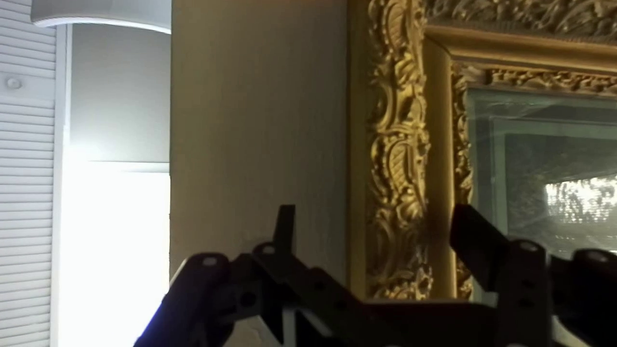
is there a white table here no
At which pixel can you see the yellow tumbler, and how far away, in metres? I'd need a view that shows the yellow tumbler, and this one doesn't.
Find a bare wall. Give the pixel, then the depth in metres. (261, 121), 0.2 m
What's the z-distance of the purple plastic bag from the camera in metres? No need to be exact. I can't answer that: there isn't a purple plastic bag in the photo.
